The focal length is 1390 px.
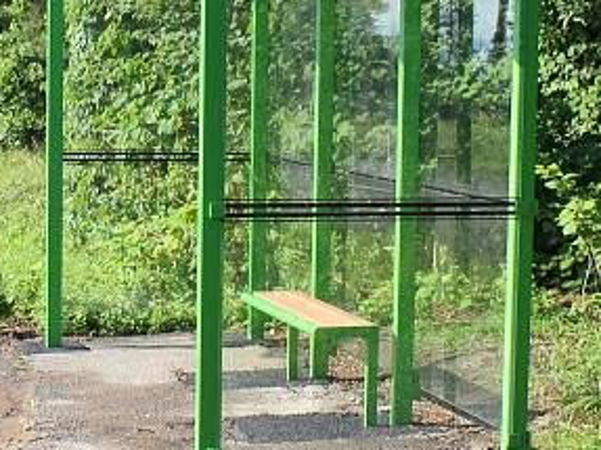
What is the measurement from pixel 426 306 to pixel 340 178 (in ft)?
4.81

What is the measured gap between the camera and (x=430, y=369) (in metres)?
7.44

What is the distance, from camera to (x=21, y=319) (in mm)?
10689

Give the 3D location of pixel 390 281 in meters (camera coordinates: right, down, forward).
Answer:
(0.49, 0.31, 7.73)

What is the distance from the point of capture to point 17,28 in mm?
25252

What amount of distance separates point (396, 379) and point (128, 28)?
671 centimetres

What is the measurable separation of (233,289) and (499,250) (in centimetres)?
427

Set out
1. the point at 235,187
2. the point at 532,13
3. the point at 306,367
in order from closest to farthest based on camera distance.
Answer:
the point at 532,13 < the point at 306,367 < the point at 235,187

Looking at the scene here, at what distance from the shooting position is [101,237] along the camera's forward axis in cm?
1291

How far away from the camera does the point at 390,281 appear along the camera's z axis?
7734 mm

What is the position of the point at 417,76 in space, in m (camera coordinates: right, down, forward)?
(0.62, -0.79, 7.45)

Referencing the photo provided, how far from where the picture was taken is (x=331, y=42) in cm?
856

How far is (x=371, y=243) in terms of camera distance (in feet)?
26.2

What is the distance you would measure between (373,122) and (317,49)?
823 millimetres

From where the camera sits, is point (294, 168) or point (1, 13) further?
point (1, 13)

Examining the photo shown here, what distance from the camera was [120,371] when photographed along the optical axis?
351 inches

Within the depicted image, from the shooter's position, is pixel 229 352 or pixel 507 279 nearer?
pixel 507 279

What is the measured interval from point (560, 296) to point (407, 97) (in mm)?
3475

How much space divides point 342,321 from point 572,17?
524cm

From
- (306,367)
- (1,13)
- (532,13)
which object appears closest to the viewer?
(532,13)

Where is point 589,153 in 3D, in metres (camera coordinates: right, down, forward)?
(2.27, -0.56, 11.15)

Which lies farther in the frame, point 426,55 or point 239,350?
point 239,350

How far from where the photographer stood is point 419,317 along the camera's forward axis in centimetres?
743
